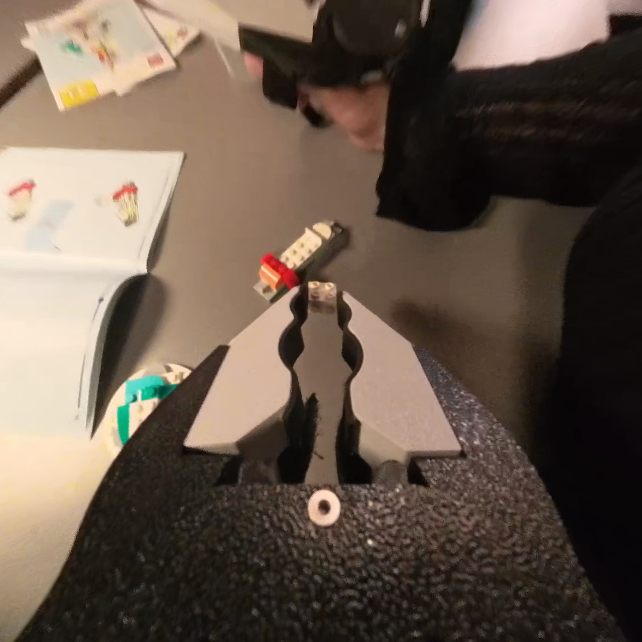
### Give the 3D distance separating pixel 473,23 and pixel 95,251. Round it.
It's about 47 cm.

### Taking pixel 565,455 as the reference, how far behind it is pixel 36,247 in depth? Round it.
5 cm.

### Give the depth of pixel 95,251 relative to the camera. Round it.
Somewhere near 21 cm.

